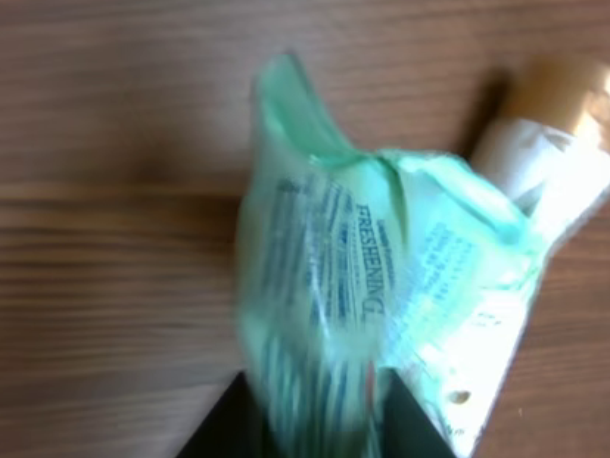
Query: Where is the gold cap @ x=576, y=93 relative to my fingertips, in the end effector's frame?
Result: Right: 3.6 in, up: 1.6 in and forward: 3.8 in.
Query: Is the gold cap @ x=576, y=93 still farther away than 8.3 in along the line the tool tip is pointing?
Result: No.
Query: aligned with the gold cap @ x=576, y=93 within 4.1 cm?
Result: No.
